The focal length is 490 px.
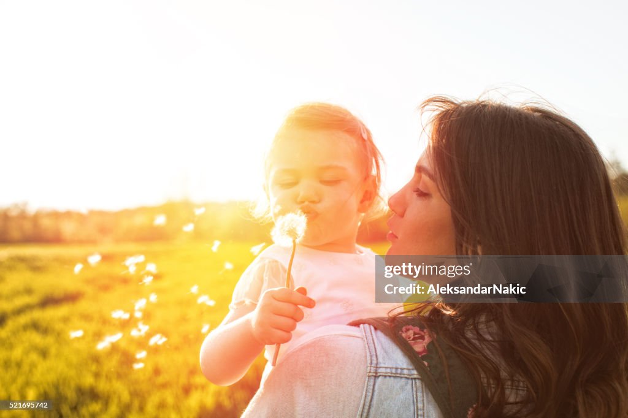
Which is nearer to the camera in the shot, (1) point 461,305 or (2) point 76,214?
(1) point 461,305

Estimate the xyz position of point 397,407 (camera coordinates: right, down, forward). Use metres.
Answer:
(0.21, 0.51, 1.27)

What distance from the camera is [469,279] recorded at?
1.69 metres

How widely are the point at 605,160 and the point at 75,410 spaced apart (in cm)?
373

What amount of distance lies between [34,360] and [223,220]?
211cm

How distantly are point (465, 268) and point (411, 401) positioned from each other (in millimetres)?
608

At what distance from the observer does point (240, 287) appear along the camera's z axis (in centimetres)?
241

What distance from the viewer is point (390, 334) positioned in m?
1.39

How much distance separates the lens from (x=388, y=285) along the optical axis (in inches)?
101

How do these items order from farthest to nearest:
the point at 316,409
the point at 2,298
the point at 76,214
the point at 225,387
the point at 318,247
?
the point at 76,214 > the point at 2,298 > the point at 225,387 > the point at 318,247 > the point at 316,409

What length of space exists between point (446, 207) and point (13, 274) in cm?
797

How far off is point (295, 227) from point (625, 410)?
1244 millimetres

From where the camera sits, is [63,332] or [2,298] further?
[2,298]

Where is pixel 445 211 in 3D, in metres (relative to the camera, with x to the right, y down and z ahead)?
(0.47, 0.01, 1.77)

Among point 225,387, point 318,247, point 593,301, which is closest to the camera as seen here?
point 593,301

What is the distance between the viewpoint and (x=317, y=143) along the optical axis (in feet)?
8.26

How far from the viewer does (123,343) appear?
4805 mm

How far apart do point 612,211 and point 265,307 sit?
48.7 inches

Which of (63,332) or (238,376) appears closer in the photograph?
(238,376)

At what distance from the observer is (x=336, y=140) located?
259cm

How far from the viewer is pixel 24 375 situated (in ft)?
13.4

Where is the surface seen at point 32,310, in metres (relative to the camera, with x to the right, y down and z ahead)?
(-3.46, 1.25, 6.05)

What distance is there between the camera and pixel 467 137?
1.73 metres
